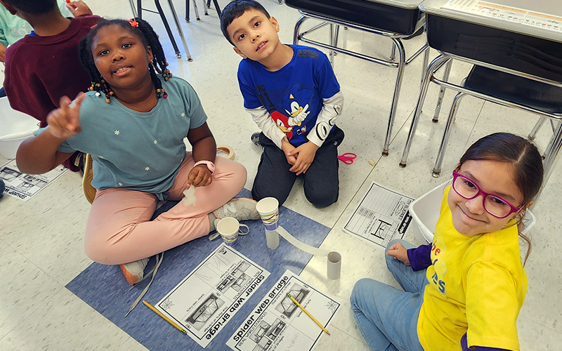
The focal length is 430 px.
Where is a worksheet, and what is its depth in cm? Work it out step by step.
Location: (380, 216)
Opposite edges: (352, 234), (409, 196)
Apparent size = √((409 − 352)² + (234 − 196)²) = 69 px
True size ≈ 23.8 cm
Depth = focal length × true size / apparent size = 430 × 23.8 / 69 = 148.3 cm
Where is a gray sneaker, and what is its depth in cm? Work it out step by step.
Location: (238, 209)
Opposite edges: (213, 211), (257, 210)
Apparent size = √((257 − 213)² + (211 − 210)²) = 44 px
True size ≈ 15.5 cm
Depth = focal length × true size / apparent size = 430 × 15.5 / 44 = 151.5 cm
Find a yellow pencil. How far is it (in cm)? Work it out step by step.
Location: (164, 317)
Opposite edges: (142, 301), (186, 333)
Apparent size = √((186 − 142)² + (333 − 301)²) = 54 px
True size ≈ 16.0 cm
Depth = focal length × true size / apparent size = 430 × 16.0 / 54 = 127.4 cm
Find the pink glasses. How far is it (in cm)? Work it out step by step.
Location: (487, 200)
Opposite edges: (452, 179), (511, 213)
Apparent size = √((511 − 452)² + (213 − 179)²) = 68 px
True size ≈ 13.3 cm
Depth = focal length × true size / apparent size = 430 × 13.3 / 68 = 84.1 cm
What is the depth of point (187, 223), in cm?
143.6
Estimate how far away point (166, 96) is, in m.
1.345
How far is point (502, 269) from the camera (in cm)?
83.2
